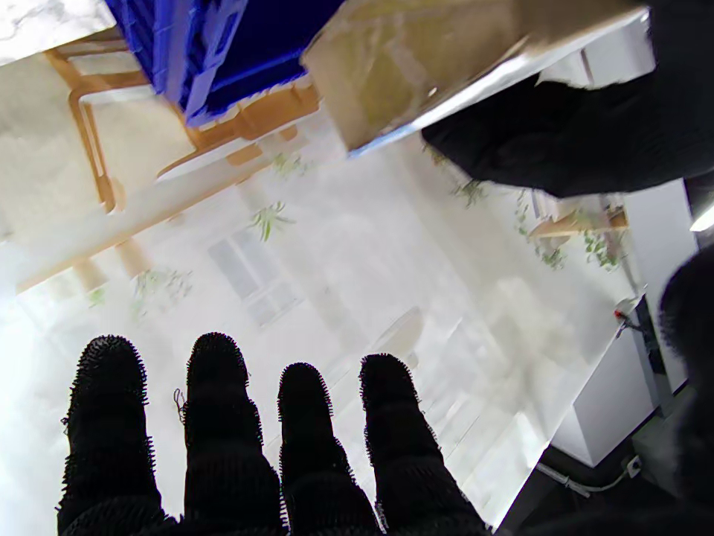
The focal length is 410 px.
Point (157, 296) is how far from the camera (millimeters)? I'd say 555 mm.
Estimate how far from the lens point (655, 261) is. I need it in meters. About 1.656 m from the camera.
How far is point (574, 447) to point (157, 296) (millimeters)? About 1941 mm apart.
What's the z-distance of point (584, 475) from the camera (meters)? Maybe 1.899 m.
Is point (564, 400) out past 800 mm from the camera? yes
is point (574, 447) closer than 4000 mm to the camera yes
